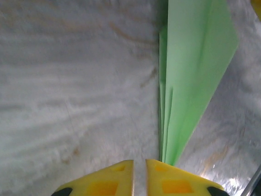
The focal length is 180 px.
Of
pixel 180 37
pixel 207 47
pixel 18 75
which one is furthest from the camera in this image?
pixel 207 47

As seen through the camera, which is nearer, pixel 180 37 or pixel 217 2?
pixel 180 37

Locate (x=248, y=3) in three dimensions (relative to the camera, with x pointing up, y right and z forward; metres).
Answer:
(0.133, 0.166, 0.248)

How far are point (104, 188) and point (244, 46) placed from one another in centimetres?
26.0

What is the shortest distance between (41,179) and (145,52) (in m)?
0.110

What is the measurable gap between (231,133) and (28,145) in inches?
8.70

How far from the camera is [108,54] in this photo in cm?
12.4

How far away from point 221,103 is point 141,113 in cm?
11.9

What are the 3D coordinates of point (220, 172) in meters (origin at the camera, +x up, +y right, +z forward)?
(-0.088, 0.106, 0.206)

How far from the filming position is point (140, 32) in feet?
0.457

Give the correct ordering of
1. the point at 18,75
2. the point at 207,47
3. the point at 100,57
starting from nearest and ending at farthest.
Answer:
the point at 18,75
the point at 100,57
the point at 207,47

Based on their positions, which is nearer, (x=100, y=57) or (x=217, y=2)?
(x=100, y=57)

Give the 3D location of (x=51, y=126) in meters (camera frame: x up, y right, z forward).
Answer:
(-0.016, -0.045, 0.103)

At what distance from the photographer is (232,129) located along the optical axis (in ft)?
0.726

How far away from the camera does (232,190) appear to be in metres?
0.222

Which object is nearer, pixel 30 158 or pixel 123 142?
pixel 30 158

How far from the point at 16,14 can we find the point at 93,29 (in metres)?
0.042

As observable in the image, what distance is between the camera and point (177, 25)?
157 millimetres

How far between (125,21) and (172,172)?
107 mm

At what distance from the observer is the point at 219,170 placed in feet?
0.672

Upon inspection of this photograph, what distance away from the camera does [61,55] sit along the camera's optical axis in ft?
0.349

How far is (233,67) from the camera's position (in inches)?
8.76

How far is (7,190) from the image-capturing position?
0.091 meters
